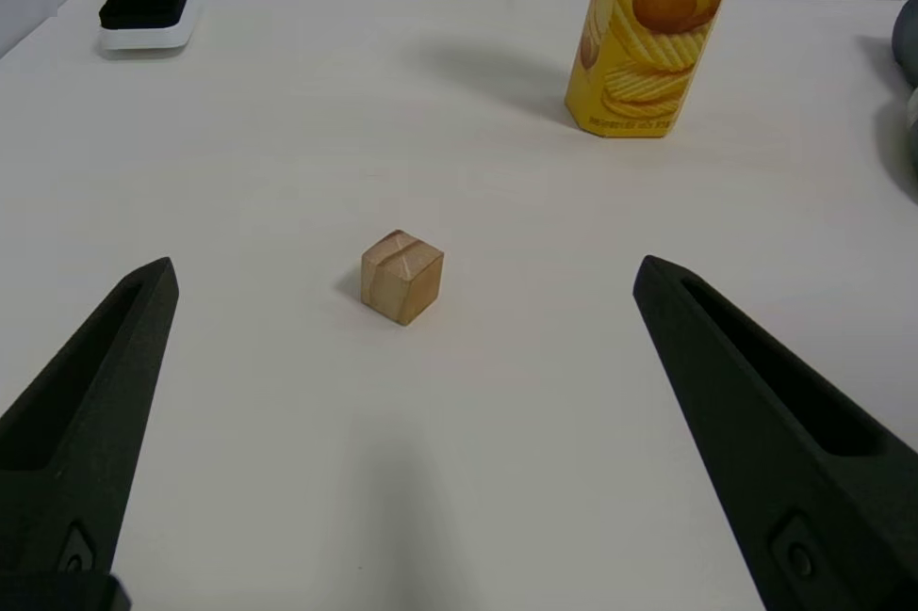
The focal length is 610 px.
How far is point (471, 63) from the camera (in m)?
0.465
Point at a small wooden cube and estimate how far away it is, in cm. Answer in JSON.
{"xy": [401, 277], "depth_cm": 23.9}
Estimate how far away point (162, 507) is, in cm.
19.1
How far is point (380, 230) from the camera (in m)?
0.303
